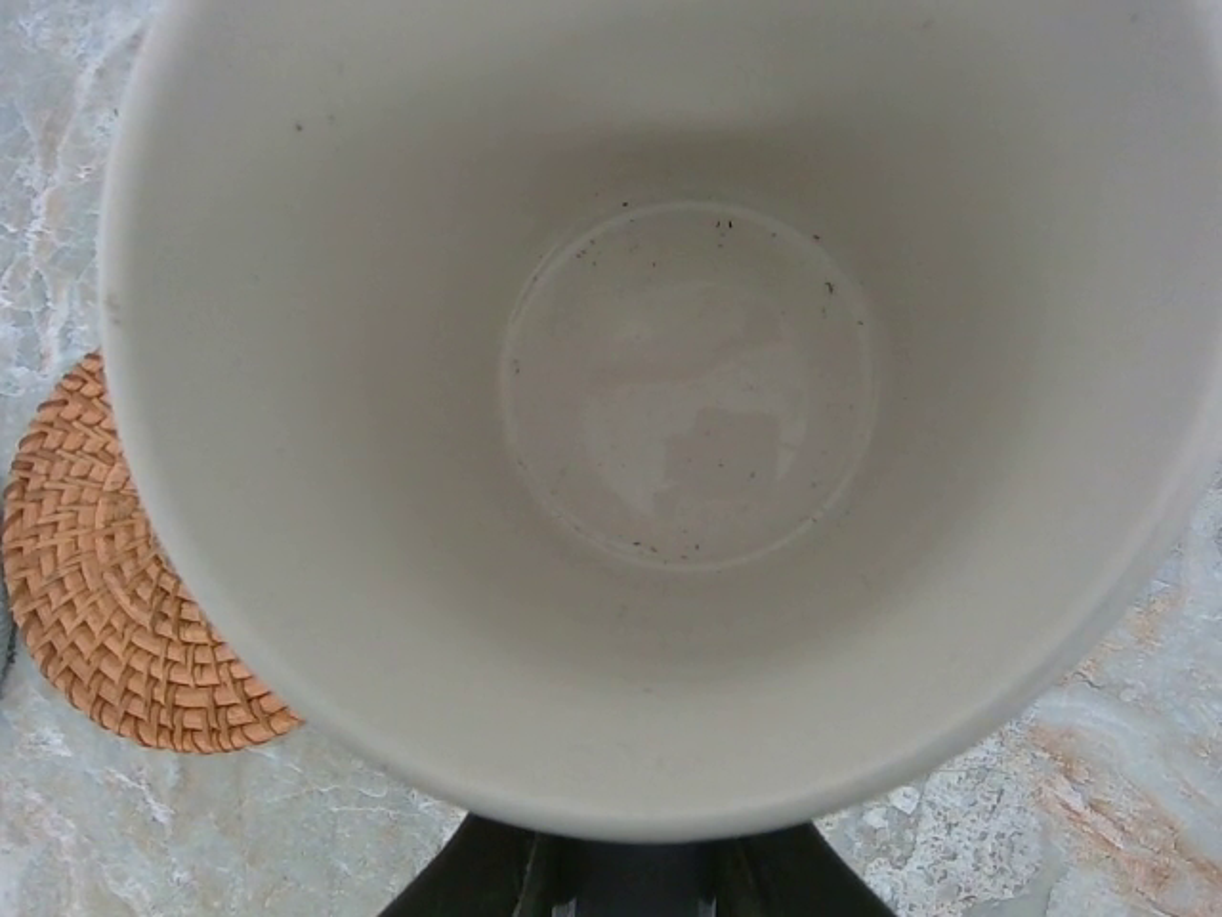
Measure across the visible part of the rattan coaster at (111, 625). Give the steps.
Actual size ~ 9.2 cm
Edge pixels: (27, 435), (200, 752)
Apparent size = sqrt((200 - 27)**2 + (752 - 435)**2) = 361 px
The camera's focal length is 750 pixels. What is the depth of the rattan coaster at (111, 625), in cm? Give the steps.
Distance from the camera = focal length * actual size / apparent size = 750 * 9.2 / 361 = 19.1 cm
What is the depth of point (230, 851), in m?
0.179
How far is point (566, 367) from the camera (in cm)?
13.7
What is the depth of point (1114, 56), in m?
0.062
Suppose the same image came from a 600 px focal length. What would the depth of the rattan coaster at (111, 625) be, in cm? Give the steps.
Distance from the camera = focal length * actual size / apparent size = 600 * 9.2 / 361 = 15.3 cm
